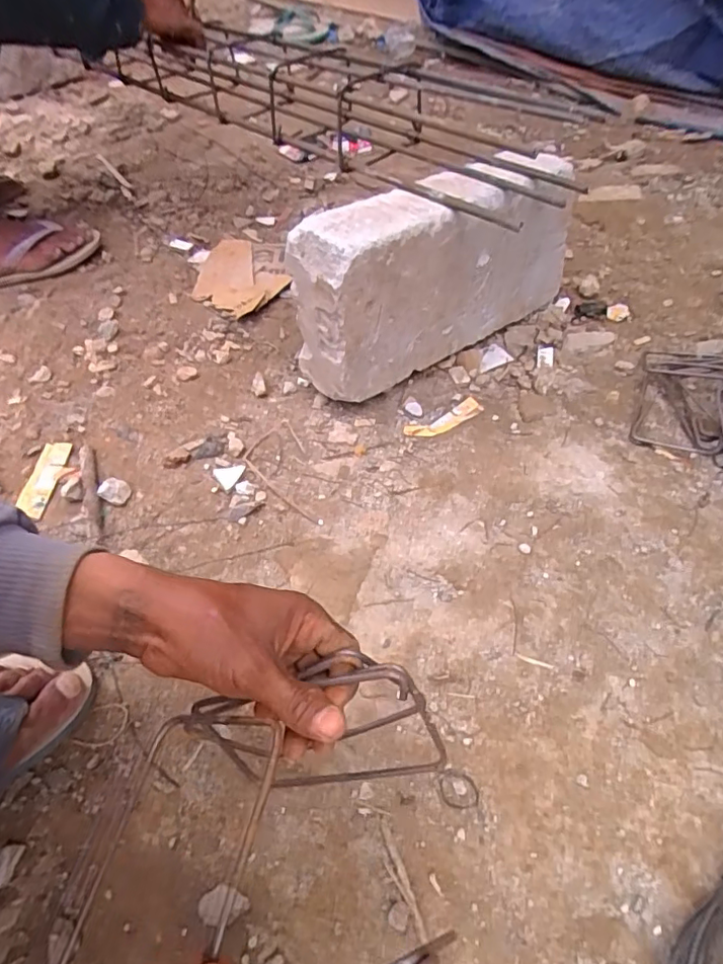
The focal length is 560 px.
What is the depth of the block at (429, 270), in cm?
71.7
